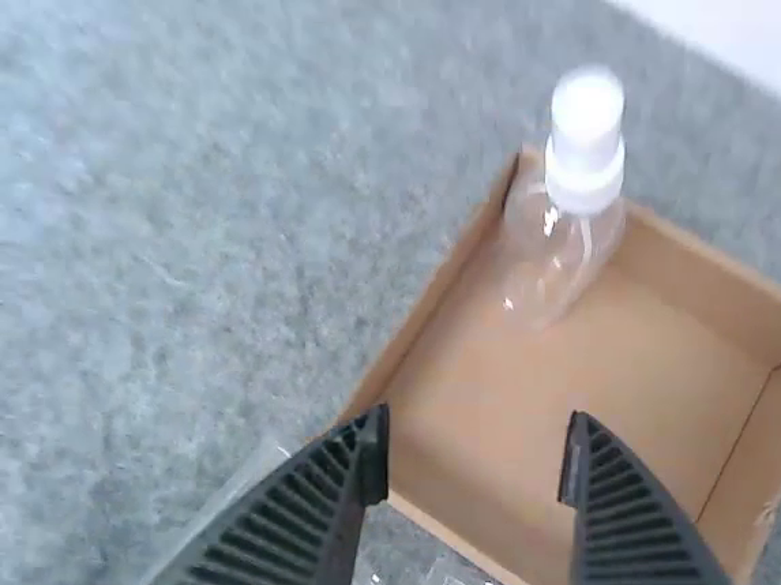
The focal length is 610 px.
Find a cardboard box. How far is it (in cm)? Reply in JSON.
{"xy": [701, 362], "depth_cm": 28.4}
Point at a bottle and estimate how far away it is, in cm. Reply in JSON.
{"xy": [582, 187], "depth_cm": 18.9}
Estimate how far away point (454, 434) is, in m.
0.27
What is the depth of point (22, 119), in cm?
30.9
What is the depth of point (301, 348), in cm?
28.4
